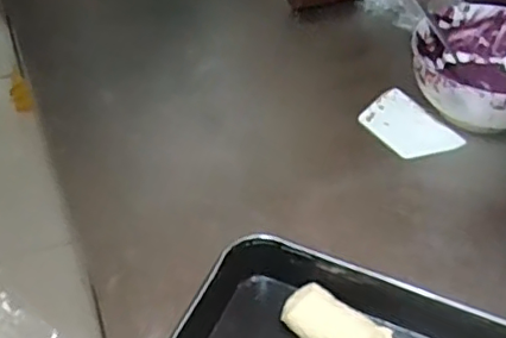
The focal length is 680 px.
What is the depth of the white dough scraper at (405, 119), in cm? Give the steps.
Edge pixels: (380, 95), (453, 150)
Actual size: about 10.7 cm
Apparent size = sqrt((453 - 380)^2 + (150 - 95)^2) = 91 px
Depth = focal length * actual size / apparent size = 680 * 10.7 / 91 = 80.0 cm
